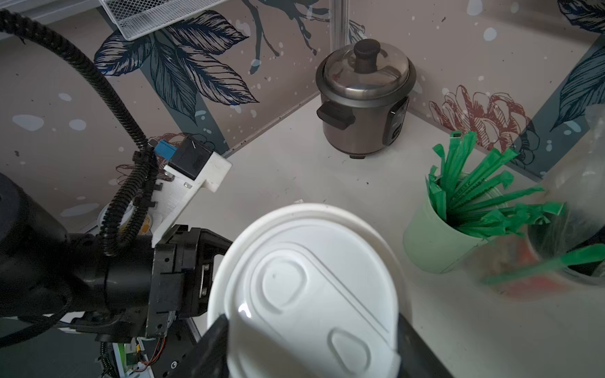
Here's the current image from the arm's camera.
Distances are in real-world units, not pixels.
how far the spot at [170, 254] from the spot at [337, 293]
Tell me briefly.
Close to 14.0 centimeters.
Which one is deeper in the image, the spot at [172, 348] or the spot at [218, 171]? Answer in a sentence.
The spot at [172, 348] is farther.
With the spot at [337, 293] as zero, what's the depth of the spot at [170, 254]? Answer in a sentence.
It's 8.1 centimeters farther away.
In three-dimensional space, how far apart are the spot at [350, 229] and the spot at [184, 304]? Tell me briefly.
Approximately 17.0 centimeters.
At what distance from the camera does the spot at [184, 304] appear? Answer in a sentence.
It's about 19.9 centimeters away.
